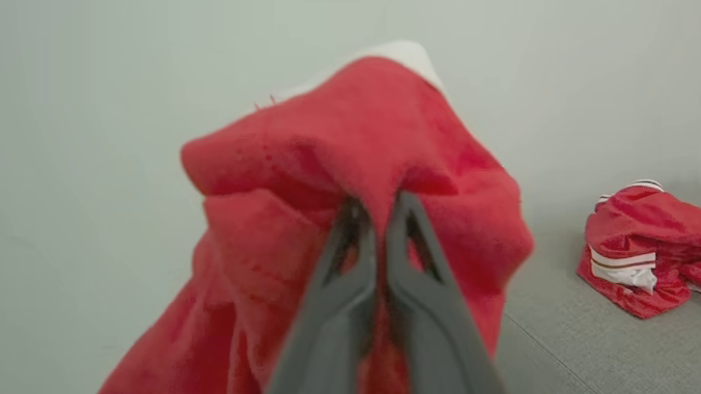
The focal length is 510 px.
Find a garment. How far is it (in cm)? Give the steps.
Position in the image: (664, 250)
Edge pixels: (642, 318), (698, 208)
Size in the image = √((698 - 642)² + (318 - 208)²) = 123 px
Physical size ≈ 14.1 cm
Distance = focal length × physical size / size in the image = 510 × 14.1 / 123 = 58.5 cm
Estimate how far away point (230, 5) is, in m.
0.495
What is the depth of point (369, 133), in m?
0.103
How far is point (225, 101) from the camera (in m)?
0.532
